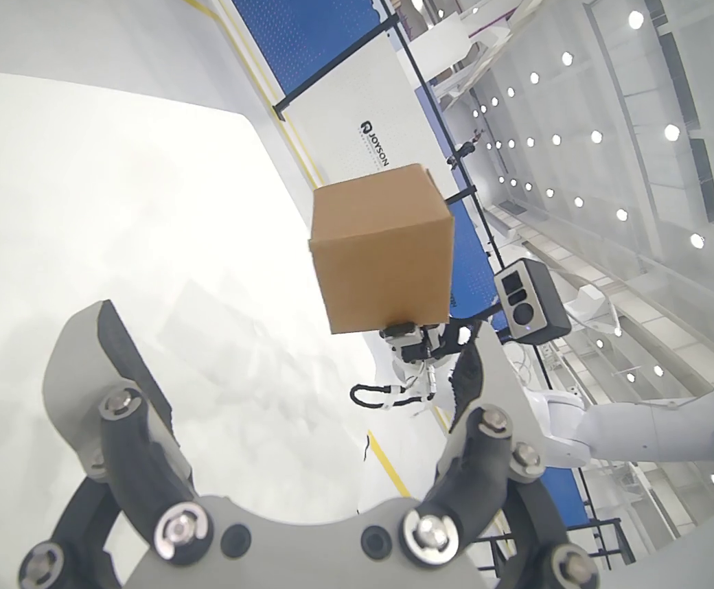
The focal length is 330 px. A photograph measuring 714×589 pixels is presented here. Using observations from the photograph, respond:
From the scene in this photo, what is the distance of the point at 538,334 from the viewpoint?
277mm

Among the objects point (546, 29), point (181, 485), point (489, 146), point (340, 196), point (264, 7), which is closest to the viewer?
point (181, 485)

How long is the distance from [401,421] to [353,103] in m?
2.657

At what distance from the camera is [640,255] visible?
599.3 cm

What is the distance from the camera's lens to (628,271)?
616.6cm

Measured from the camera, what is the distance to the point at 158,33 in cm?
160.1

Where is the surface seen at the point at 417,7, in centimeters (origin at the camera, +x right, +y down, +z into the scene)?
(95.3, -443.9, 521.2)

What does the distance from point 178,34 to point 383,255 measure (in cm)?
245.8

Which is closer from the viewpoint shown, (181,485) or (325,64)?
(181,485)

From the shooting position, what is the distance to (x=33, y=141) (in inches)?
8.19

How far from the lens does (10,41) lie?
803mm

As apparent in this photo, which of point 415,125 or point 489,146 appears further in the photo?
point 489,146

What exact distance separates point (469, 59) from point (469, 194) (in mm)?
4652

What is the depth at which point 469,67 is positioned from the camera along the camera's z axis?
5.953m

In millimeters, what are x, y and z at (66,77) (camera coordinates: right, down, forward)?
(-980, -749, 962)

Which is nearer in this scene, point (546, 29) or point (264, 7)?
point (264, 7)

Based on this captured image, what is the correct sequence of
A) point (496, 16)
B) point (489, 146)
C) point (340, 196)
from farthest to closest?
point (489, 146)
point (496, 16)
point (340, 196)

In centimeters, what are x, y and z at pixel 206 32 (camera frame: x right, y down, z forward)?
(-105.3, -186.8, 219.7)

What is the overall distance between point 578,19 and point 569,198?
114.09 inches

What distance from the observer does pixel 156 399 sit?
81 millimetres

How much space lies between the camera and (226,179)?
1.510ft

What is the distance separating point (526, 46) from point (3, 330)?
26.124 ft

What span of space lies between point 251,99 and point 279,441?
2818 mm
